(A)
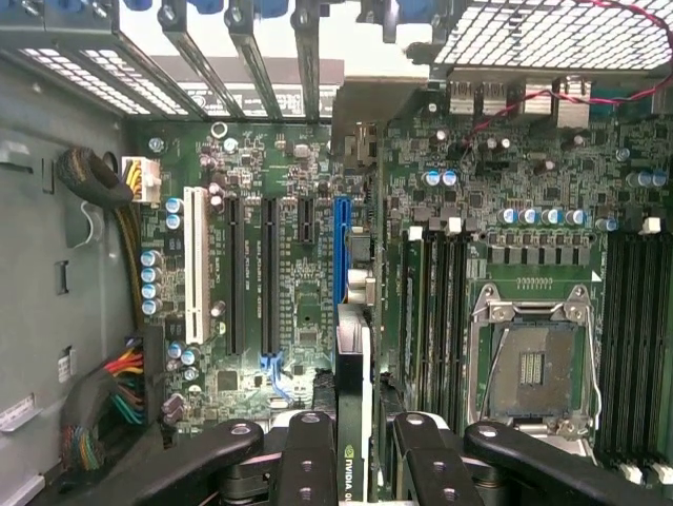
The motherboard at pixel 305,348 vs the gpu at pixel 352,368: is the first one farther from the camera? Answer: yes
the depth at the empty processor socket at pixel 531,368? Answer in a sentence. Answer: The picture puts the empty processor socket at pixel 531,368 at a depth of 24.9 cm.
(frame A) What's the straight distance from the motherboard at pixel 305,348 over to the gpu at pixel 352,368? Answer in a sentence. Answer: Measured in 3D, the distance from the motherboard at pixel 305,348 to the gpu at pixel 352,368 is 12.1 cm.
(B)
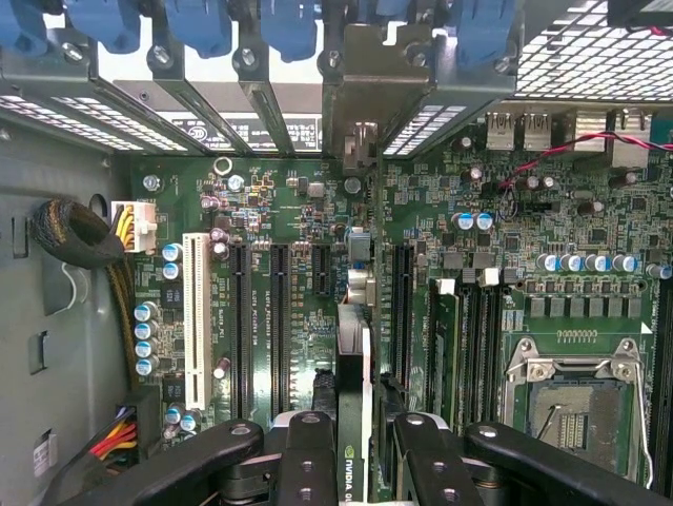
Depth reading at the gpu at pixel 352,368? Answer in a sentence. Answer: From the lens, the gpu at pixel 352,368 is about 12.9 cm away.
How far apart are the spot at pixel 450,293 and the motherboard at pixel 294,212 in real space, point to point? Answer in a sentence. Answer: The vector from the spot at pixel 450,293 to the motherboard at pixel 294,212 has a length of 8.6 cm.
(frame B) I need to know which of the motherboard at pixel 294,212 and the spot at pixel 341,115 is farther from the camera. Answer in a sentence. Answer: Measured from the camera, the farther of the motherboard at pixel 294,212 and the spot at pixel 341,115 is the motherboard at pixel 294,212.
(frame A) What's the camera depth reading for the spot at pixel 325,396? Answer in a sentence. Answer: The range from the camera to the spot at pixel 325,396 is 13.1 cm.
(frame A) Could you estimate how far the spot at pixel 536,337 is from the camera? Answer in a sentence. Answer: Judging by eye, the spot at pixel 536,337 is 24.7 cm from the camera.
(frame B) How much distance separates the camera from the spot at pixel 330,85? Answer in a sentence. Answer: Along the camera's viewing axis, the spot at pixel 330,85 is 10.4 cm out.
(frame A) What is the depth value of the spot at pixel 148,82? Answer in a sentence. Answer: The spot at pixel 148,82 lies at roughly 17.2 cm from the camera.
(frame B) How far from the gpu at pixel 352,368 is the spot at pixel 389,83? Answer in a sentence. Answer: The direct distance between the spot at pixel 389,83 and the gpu at pixel 352,368 works out to 8.2 cm.
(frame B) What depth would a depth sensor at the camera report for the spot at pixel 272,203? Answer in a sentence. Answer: The distance between the lens and the spot at pixel 272,203 is 20.9 cm.
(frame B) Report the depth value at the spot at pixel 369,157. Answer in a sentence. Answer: The spot at pixel 369,157 lies at roughly 17.2 cm from the camera.
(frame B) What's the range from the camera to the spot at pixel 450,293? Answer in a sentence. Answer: From where the picture was taken, the spot at pixel 450,293 is about 19.5 cm away.
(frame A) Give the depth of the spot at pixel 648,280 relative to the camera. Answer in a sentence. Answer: The spot at pixel 648,280 has a depth from the camera of 24.6 cm.
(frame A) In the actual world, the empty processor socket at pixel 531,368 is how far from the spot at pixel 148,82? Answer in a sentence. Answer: The spot at pixel 148,82 lies at a distance from the empty processor socket at pixel 531,368 of about 25.4 cm.
